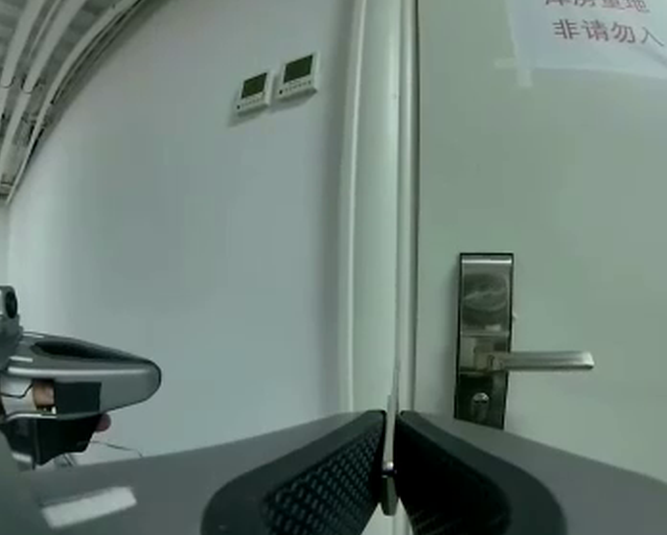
[request] Estimate depth: the key at pixel column 388, row 472. Roughly is fine. Don't use digits.
[reply] Ninety-four millimetres.
[request] I want to know how far the lock plate at pixel column 485, row 336 is from the camera. Roughly is fine. Don't use digits.
[reply] Three hundred thirteen millimetres.
[request] Measure how far the spot at column 554, row 211 and the lock plate at pixel column 485, row 336 are from each other. Roughly is fine. Don't use digits.
[reply] One hundred eighty millimetres.
[request] Range to the spot at column 384, row 114? Roughly is fine. Don't use digits.
[reply] Three hundred ninety-four millimetres.
